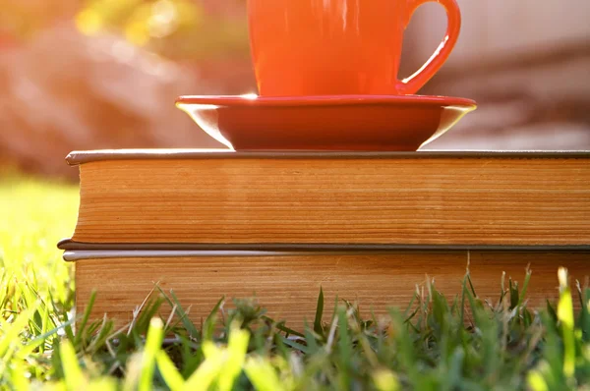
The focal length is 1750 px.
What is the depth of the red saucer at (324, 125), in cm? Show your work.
Opposite edges: (177, 107), (475, 107)
True span ≈ 14.2 cm
Span in the image = 475 − 177 = 298 px
Distance = focal length × true span ÷ span in the image = 1750 × 14.2 ÷ 298 = 83.4 cm
